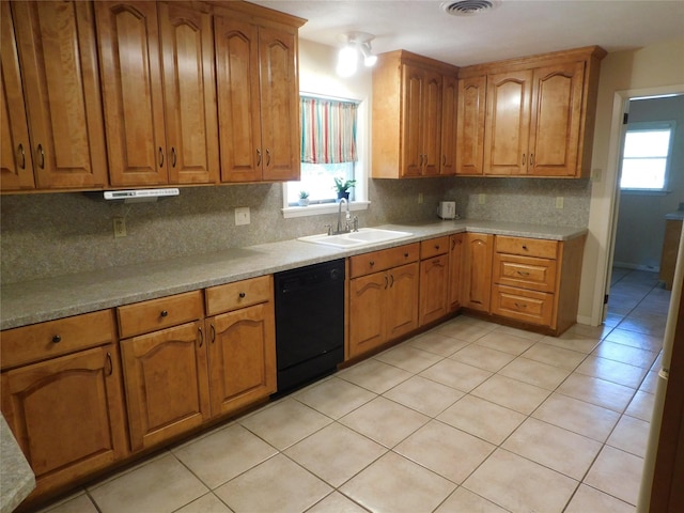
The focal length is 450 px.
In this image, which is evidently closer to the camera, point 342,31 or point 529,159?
point 342,31

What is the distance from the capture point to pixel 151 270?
7.95 ft

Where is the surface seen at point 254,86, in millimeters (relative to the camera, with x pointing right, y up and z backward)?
(-516, 1010, -2646)

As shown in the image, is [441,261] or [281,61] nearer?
[281,61]

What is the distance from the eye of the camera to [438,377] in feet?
10.2

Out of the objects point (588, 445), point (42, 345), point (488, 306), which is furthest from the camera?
point (488, 306)

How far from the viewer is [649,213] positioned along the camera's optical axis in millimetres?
5961

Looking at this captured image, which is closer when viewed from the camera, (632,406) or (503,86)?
(632,406)

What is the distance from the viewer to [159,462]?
88.0 inches

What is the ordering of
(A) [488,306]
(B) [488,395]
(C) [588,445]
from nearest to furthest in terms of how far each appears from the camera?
(C) [588,445]
(B) [488,395]
(A) [488,306]

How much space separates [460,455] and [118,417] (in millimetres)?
1669

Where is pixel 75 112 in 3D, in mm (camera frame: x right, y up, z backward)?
(-1184, 639, -1984)

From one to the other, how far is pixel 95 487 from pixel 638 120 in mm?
6967

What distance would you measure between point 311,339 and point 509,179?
9.01 feet

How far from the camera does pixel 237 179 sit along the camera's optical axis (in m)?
2.65

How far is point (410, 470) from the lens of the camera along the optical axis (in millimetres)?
2162

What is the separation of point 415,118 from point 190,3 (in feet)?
6.96

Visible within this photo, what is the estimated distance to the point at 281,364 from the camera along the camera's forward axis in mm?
2740

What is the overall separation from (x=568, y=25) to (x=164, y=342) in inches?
124

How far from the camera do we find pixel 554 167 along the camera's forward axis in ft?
12.5

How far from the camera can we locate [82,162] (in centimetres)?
203

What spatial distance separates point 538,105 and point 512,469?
2982mm

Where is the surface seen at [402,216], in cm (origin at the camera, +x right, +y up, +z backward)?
(59, 39, -439)
